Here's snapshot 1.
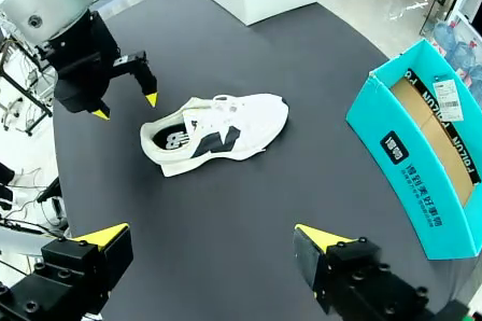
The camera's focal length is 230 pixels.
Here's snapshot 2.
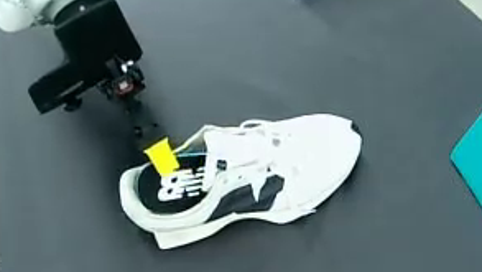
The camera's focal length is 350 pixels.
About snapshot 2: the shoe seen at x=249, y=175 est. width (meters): 0.110
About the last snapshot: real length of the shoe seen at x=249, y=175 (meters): 0.285
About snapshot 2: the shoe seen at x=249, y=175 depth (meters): 0.359
